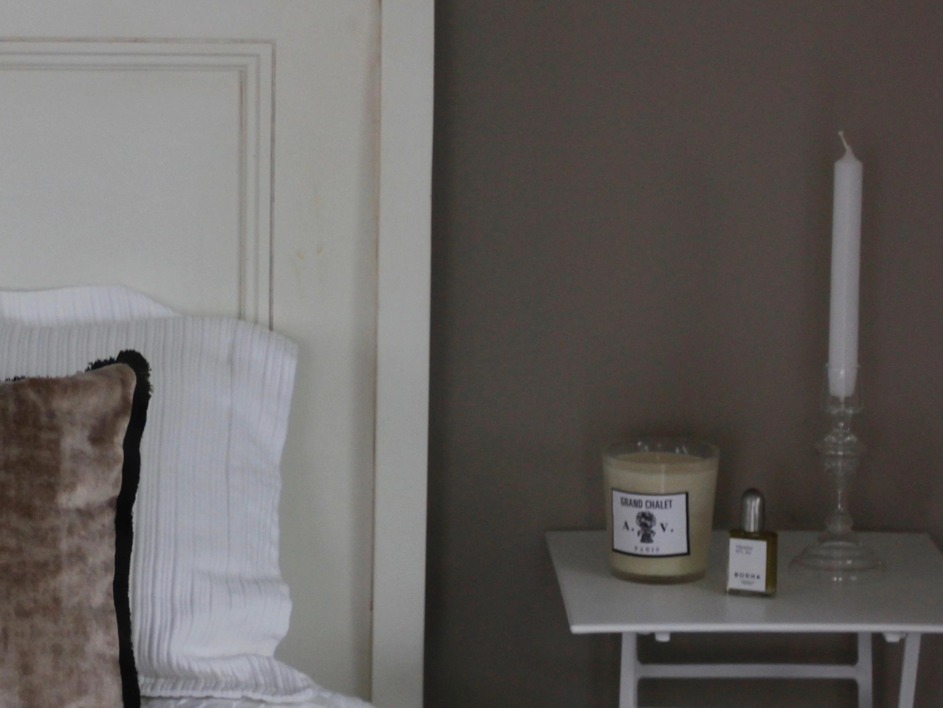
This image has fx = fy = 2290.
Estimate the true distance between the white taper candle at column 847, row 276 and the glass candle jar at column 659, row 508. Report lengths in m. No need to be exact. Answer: 0.2 m
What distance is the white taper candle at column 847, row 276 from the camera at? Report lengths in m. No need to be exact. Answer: 1.6 m
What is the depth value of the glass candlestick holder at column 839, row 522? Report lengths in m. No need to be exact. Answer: 1.7 m
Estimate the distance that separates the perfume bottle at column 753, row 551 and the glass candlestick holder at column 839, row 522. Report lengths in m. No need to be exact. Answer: 0.1 m
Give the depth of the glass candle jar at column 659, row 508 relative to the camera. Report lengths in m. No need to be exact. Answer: 1.6 m
